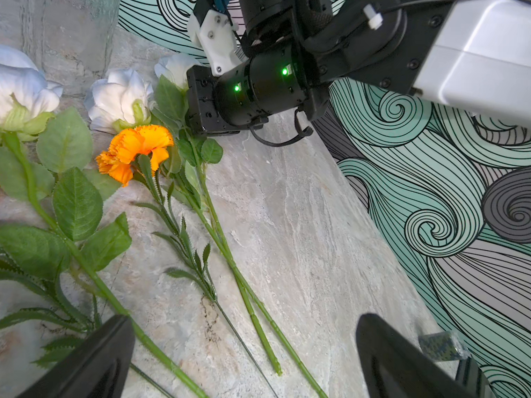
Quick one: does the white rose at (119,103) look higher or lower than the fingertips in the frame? In the frame, the white rose at (119,103) appears higher than the fingertips.
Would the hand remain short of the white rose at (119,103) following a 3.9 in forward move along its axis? yes
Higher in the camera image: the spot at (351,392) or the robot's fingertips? In the camera image, the robot's fingertips appear higher than the spot at (351,392).
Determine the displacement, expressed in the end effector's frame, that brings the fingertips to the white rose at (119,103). Move the gripper 0.13 m left, 0.05 m up and 0.20 m forward.
